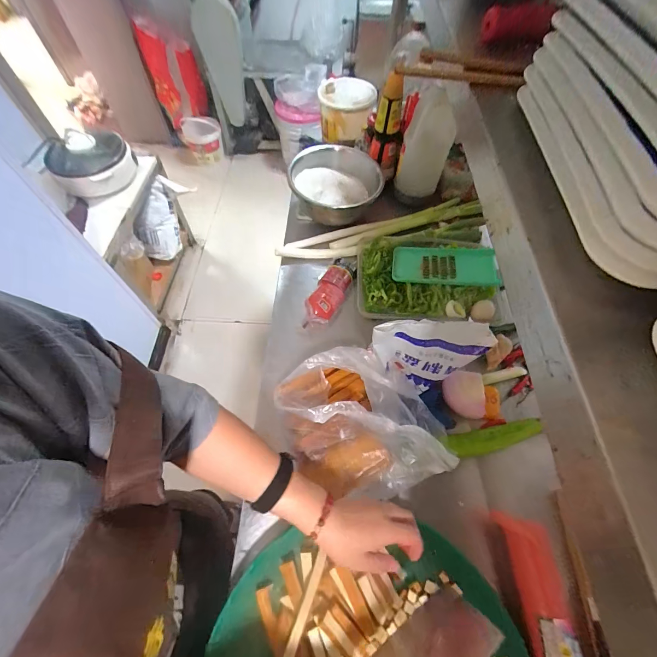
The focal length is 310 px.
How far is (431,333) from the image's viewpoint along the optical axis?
441 mm

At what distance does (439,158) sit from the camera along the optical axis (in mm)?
857

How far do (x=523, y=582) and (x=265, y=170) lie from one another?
243.0 centimetres

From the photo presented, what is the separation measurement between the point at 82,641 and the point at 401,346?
411 millimetres

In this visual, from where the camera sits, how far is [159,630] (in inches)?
9.50

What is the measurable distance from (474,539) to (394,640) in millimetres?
209

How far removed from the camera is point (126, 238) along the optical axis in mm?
1227

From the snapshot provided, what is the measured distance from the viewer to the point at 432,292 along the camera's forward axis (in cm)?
72.1

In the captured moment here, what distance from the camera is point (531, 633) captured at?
0.415 meters

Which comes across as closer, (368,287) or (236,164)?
(368,287)

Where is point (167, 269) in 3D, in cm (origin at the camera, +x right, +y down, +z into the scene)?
(-84.3, -31.1, 164.4)

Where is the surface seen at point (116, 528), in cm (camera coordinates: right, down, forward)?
(-15.1, 14.2, 22.3)

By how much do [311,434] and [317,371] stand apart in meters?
0.108

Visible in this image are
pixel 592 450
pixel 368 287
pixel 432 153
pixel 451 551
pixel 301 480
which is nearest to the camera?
pixel 592 450

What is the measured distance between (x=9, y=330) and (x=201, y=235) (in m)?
2.412

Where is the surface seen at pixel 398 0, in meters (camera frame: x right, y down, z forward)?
(0.190, -0.895, 0.856)

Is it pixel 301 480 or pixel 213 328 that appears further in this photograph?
pixel 213 328

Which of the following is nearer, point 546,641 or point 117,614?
point 117,614

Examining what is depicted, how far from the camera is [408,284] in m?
0.723

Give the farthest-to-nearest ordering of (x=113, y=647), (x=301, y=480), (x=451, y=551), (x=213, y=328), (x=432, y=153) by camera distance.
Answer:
(x=213, y=328)
(x=432, y=153)
(x=451, y=551)
(x=301, y=480)
(x=113, y=647)

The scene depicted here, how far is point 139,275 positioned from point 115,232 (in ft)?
0.735

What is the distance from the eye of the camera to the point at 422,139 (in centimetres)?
81.2

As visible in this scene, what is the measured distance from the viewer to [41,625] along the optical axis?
17.0 cm
